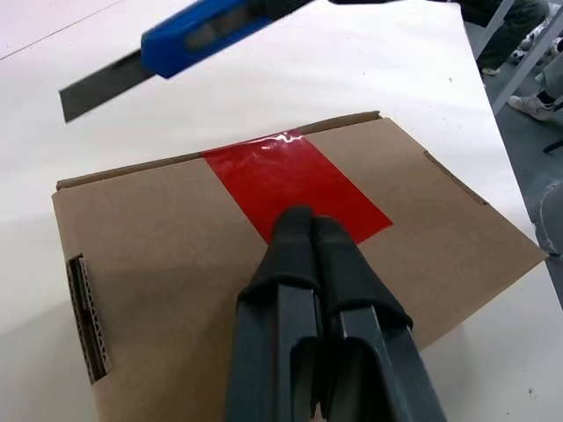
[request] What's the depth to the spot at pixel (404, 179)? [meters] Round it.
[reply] From the lens, the spot at pixel (404, 179) is about 0.15 meters away.
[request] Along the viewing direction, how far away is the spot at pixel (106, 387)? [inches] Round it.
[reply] Relative to the camera, the spot at pixel (106, 387) sits at a depth of 3 inches.
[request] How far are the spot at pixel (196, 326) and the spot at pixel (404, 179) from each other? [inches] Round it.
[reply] The distance from the spot at pixel (196, 326) to the spot at pixel (404, 179) is 4 inches.
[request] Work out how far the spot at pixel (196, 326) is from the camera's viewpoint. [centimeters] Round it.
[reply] Measured from the camera, the spot at pixel (196, 326) is 9 centimeters away.
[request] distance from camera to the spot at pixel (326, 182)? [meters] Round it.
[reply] The estimated depth of the spot at pixel (326, 182) from the camera is 0.14 meters.
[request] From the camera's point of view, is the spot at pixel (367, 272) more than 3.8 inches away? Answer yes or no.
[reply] No.
